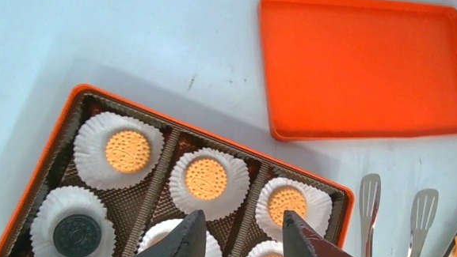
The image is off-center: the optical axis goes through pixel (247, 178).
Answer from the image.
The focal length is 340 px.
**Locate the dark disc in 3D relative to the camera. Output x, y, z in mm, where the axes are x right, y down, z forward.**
(-173, 59, 344)

